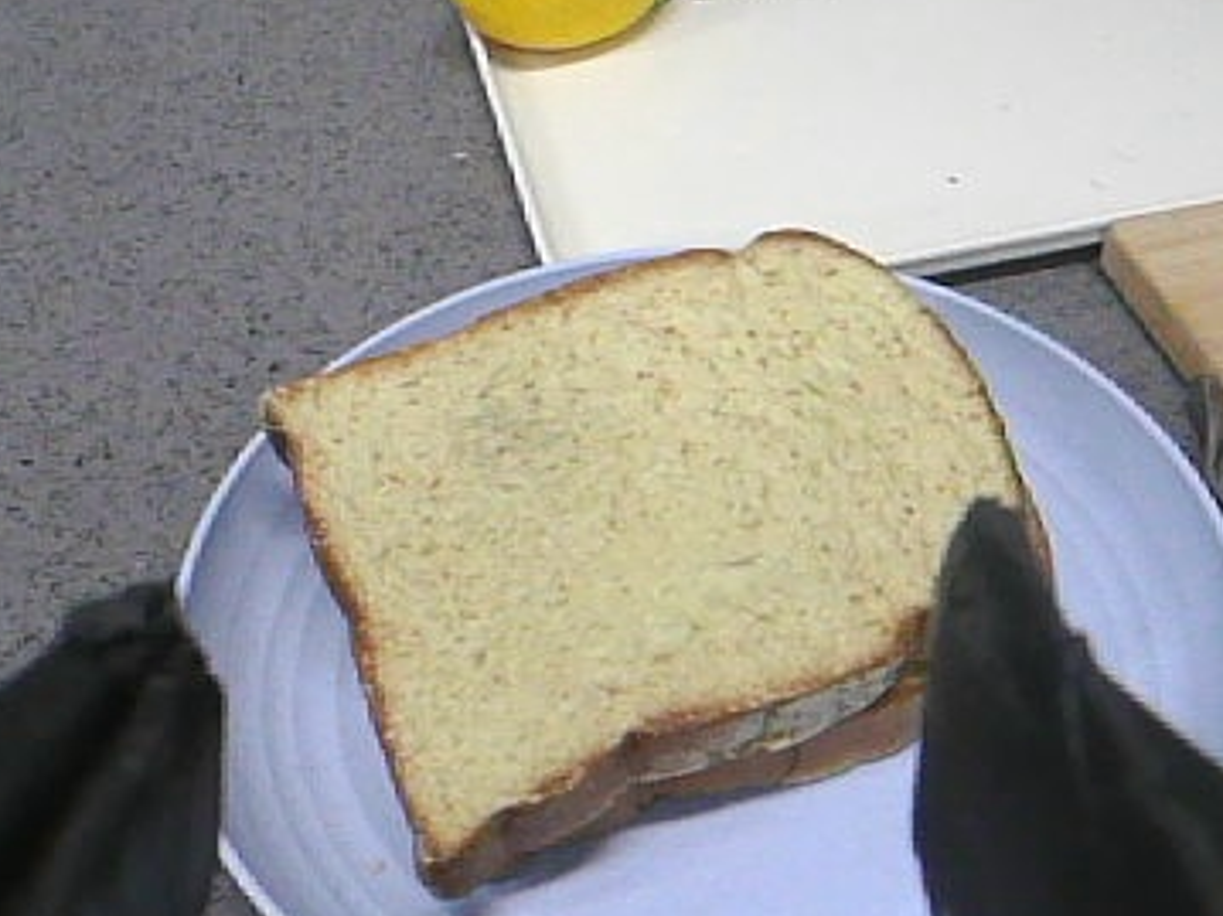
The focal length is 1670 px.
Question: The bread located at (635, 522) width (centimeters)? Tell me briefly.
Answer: The width of the bread located at (635, 522) is 13.7 cm.

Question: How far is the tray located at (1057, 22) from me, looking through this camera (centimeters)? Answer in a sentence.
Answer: Seen from the camera, the tray located at (1057, 22) lies at a depth of 57.4 cm.

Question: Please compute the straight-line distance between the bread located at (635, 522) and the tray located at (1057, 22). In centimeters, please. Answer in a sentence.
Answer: The actual distance between the bread located at (635, 522) and the tray located at (1057, 22) is close to 31.8 cm.

